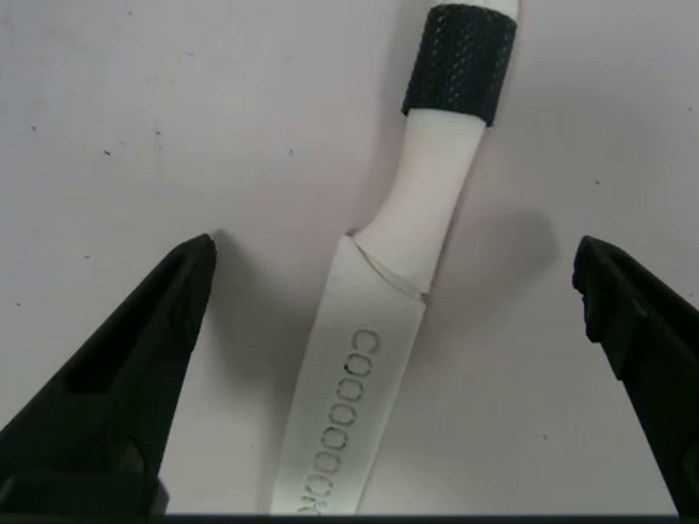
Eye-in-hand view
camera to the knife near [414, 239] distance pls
~11.2 centimeters

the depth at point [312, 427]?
~12.3 centimeters

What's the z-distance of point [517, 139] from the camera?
~11.9 centimeters

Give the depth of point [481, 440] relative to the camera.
~13.5 centimeters

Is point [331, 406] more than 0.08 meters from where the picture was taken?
Yes

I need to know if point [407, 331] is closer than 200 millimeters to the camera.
Yes

